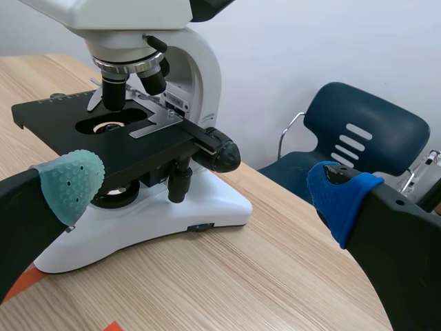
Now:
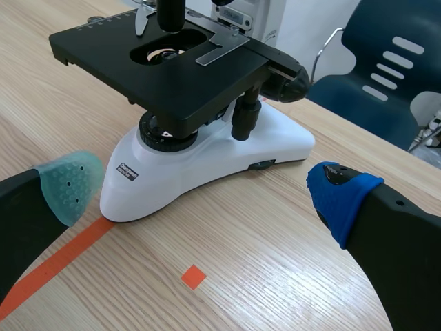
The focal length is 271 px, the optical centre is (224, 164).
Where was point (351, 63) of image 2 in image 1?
[313, 142]
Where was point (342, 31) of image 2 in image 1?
[303, 115]
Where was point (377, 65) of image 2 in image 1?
[335, 146]
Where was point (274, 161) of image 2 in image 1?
[213, 224]
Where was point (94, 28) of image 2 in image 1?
[53, 102]
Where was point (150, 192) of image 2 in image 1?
[84, 245]
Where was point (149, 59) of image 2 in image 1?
[95, 130]
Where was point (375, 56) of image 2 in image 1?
[333, 138]
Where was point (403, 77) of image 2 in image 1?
[358, 158]
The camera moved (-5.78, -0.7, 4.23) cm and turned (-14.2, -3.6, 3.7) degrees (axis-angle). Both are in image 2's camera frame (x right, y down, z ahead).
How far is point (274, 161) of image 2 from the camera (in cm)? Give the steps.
Match in image 1: (213, 224)
Lens distortion: small
With the camera's turn undone = (213, 224) rotated by (14.2, 3.6, -3.7) degrees = (232, 156)
Disparity in x = 232 − 274 = -42 px
Pixels from centre = 232 − 224 = 8 px
Depth = (focal length × move right − pixels from centre × move ahead) / disparity = (271 × (-5.78) − 8 × 4.23) / (-42) = (-1566.38 − 33.84) / (-42) = -1600.22 / (-42) = 38.1 cm
